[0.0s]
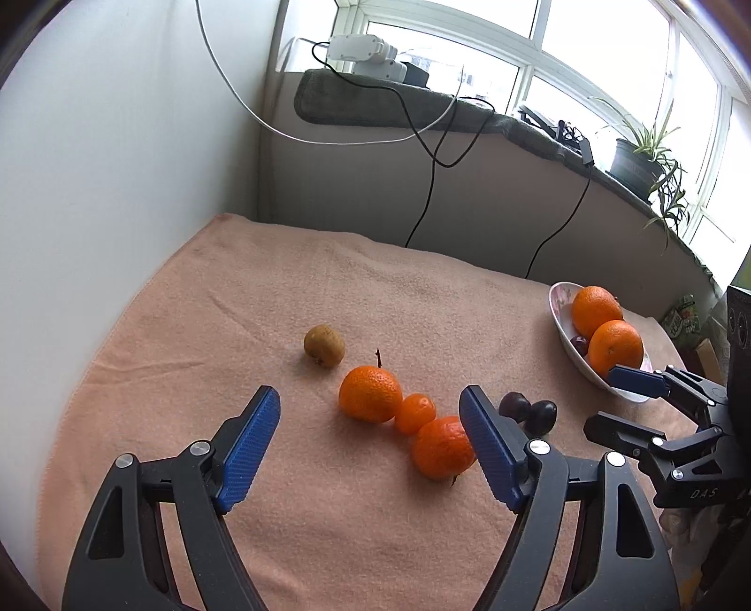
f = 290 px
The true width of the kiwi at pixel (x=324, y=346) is 3.0 cm.
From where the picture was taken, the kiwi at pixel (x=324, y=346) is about 18.4 cm away.
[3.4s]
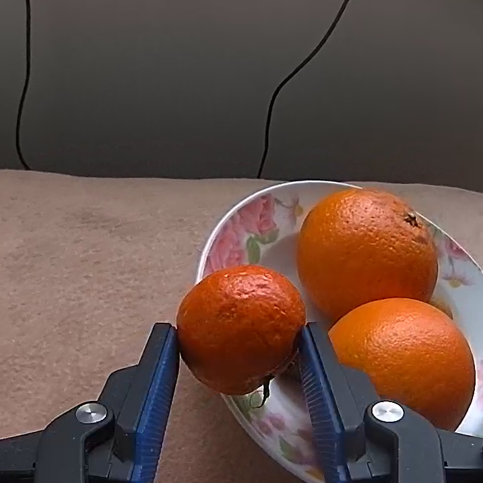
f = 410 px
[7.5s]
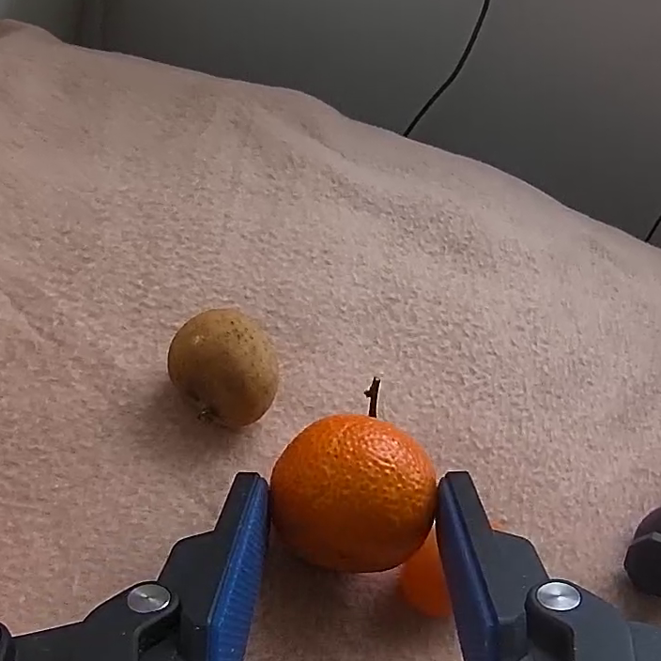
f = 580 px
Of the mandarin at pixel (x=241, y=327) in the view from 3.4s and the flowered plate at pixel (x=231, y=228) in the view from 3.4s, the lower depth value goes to the mandarin.
